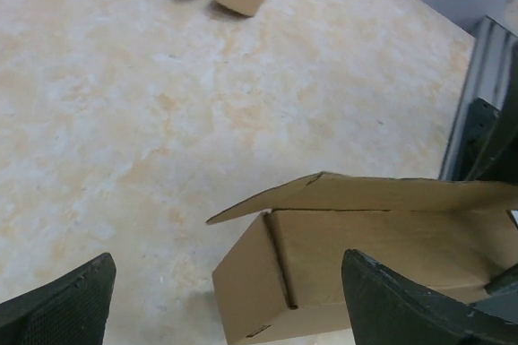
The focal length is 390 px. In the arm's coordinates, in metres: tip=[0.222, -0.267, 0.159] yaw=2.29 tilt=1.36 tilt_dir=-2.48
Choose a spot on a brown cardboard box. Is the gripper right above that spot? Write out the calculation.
Brown cardboard box: pixel (434, 227)
Where the gripper would land: (175, 329)
Gap right in the image ≈ 0.128 m
Gap up in the image ≈ 0.042 m
Image right, in the arm's axes = (cos(yaw), sin(yaw)) = (cos(2.29), sin(2.29)) = (-0.659, 0.752)
Image up, in the arm's axes = (-sin(yaw), cos(yaw)) = (-0.752, -0.659)
Move = gap right × image right + gap up × image up = 0.128 × (-0.659, 0.752) + 0.042 × (-0.752, -0.659) = (-0.116, 0.069) m
Target = tip + move = (0.222, -0.267) + (-0.116, 0.069) = (0.106, -0.198) m
Length of the move = √((-0.116)² + 0.069²) = 0.135 m
Lined up (within 0.02 m)? 0.135 ≥ 0.02, so no
